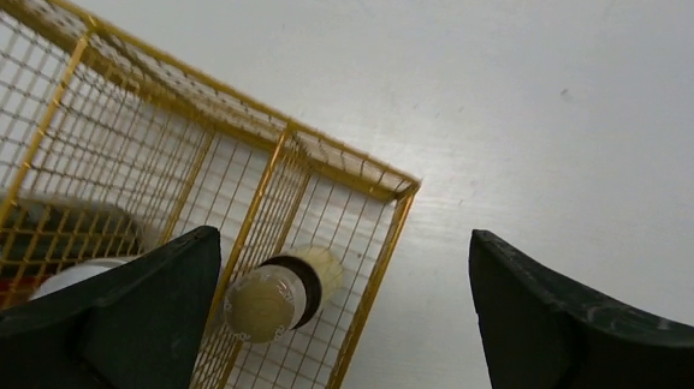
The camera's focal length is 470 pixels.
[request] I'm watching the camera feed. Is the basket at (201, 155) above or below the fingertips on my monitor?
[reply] above
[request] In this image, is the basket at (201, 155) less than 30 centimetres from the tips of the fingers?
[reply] yes
